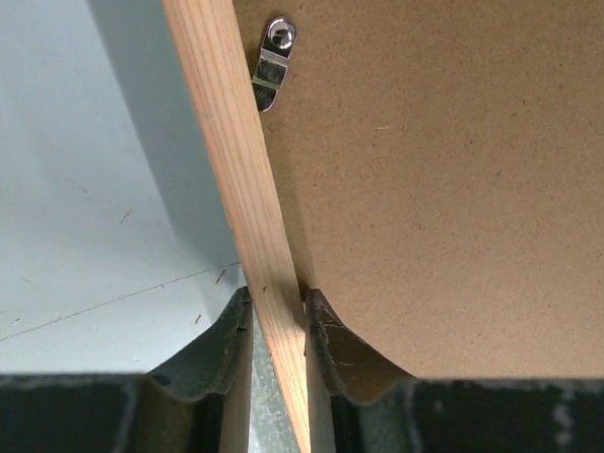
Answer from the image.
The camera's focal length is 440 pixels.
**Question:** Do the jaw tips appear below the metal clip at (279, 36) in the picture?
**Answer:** yes

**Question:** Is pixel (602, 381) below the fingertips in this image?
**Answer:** yes

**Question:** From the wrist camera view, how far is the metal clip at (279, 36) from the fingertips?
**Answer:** 8.2 cm

